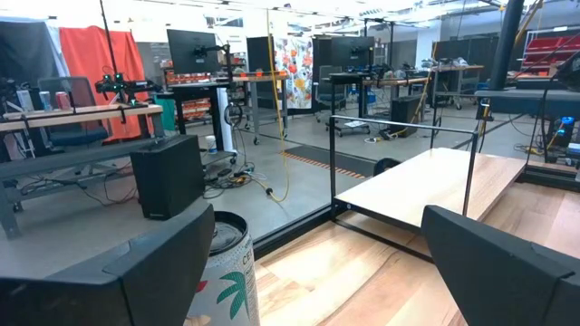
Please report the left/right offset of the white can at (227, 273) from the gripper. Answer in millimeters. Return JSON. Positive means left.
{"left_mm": 48}

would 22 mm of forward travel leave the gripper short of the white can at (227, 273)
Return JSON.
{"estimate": true}

